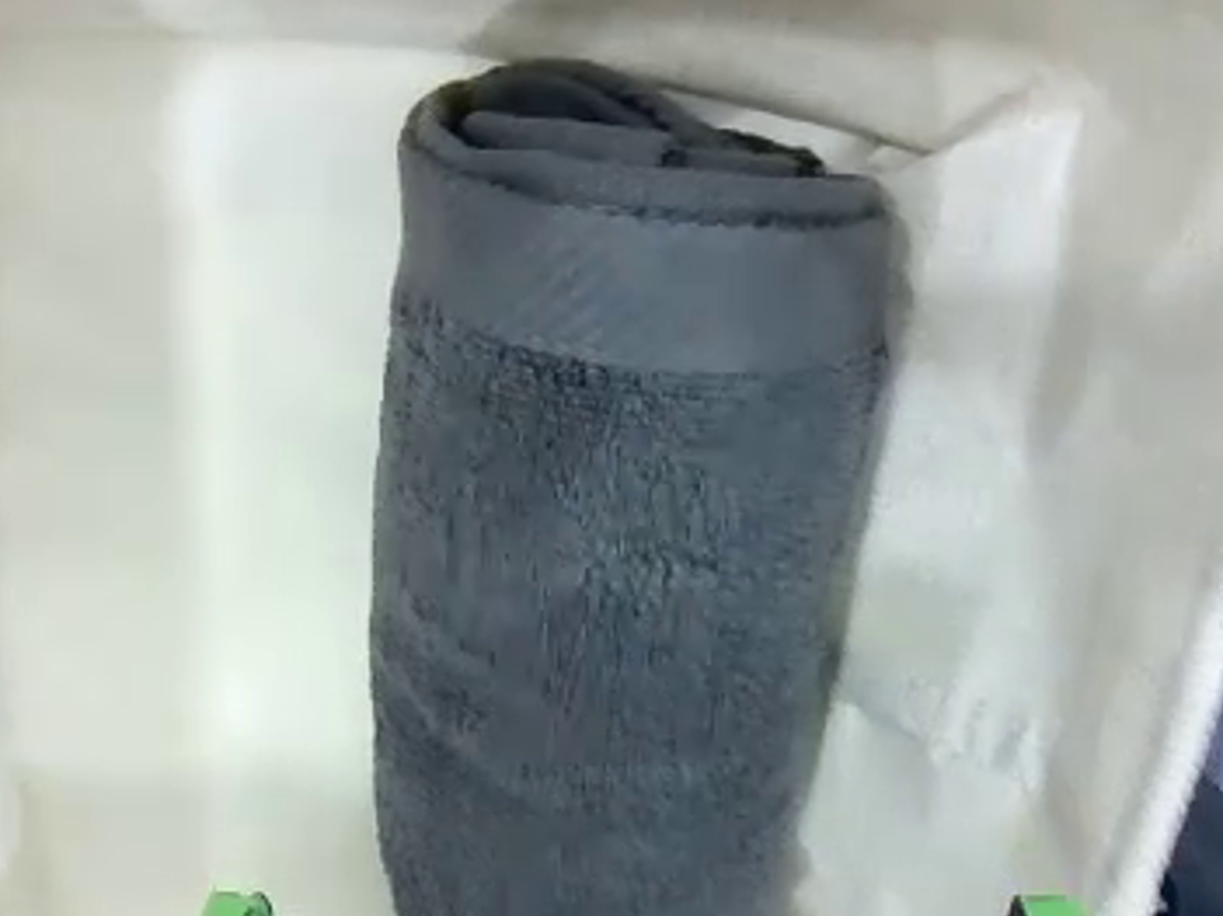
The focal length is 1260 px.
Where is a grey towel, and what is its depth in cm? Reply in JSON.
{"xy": [611, 600], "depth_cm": 19.1}
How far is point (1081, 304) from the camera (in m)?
0.207
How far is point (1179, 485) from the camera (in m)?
0.177
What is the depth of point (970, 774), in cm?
24.6
